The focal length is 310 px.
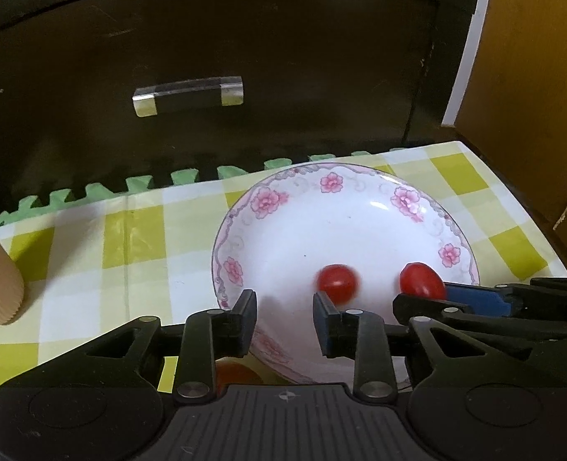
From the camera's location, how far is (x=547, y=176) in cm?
51.8

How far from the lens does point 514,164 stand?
61.7cm

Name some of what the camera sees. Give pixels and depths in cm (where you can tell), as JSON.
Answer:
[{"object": "small red tomato", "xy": [337, 284], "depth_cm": 19.1}, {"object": "wooden door", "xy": [544, 70]}, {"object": "metal handle", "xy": [188, 97], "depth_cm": 22.3}]

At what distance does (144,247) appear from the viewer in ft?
0.76

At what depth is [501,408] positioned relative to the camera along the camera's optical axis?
45 millimetres

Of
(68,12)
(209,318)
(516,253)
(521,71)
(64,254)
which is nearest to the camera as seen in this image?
(209,318)

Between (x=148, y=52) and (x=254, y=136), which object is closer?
(x=148, y=52)

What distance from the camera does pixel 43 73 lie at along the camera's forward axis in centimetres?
17.7

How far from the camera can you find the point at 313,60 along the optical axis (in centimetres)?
24.0

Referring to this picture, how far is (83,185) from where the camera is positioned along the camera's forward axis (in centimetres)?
26.9

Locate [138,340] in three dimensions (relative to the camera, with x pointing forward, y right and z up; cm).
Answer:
(8.0, -4.3, -3.2)

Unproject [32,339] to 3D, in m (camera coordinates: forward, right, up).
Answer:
(0.164, -0.187, -0.082)

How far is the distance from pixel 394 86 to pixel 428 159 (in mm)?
93

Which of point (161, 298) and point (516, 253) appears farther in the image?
point (516, 253)

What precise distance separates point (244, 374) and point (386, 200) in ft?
0.59

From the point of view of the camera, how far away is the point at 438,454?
39 mm

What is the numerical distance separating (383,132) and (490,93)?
0.62 meters

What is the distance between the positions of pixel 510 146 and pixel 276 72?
0.70 m
